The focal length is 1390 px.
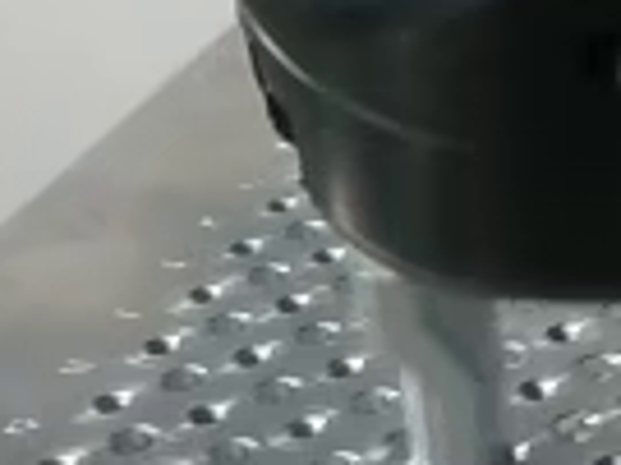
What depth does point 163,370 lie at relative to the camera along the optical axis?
28.9cm

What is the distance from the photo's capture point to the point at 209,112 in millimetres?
396

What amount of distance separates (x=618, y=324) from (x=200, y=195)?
0.117 meters

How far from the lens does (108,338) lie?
30.3cm

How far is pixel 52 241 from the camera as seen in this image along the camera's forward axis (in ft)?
1.123

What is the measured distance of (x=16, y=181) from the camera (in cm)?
164.0

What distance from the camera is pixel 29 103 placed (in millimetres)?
1572

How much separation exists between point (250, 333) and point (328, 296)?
0.064 feet

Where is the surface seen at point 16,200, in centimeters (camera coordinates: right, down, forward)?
(-31.9, -3.2, 165.5)

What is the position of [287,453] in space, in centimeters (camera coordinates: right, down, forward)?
(-0.5, 4.1, 26.0)

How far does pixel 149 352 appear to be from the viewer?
299mm

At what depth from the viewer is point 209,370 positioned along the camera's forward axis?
0.287 meters

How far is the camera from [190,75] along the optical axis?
0.418 metres

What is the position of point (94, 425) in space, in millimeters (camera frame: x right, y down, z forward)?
(-41, 37, 276)
